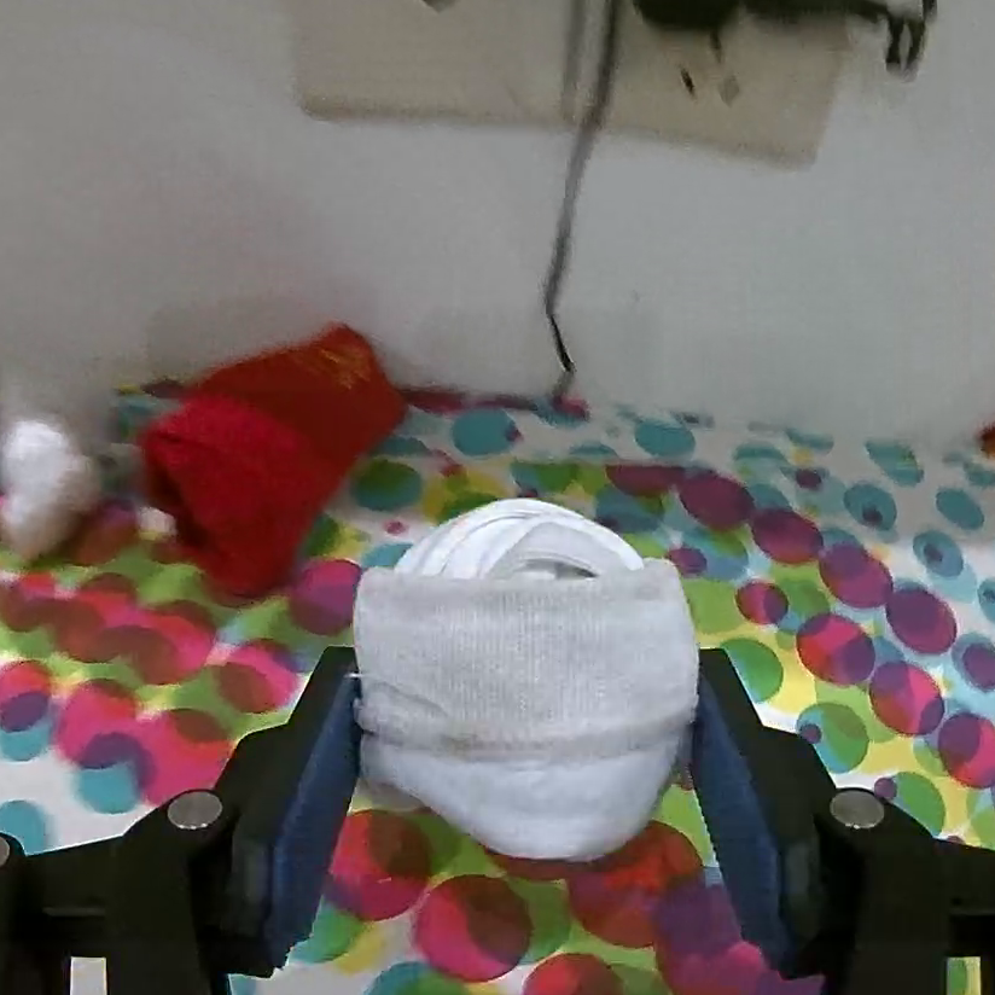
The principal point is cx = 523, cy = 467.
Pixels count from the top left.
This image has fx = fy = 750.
### Could you estimate the x, y, z coordinates of the wall socket relative to the camera? I'd like them in cm, and the axes are x right, y down, z forward.
(1.6, -12.5, 20.4)

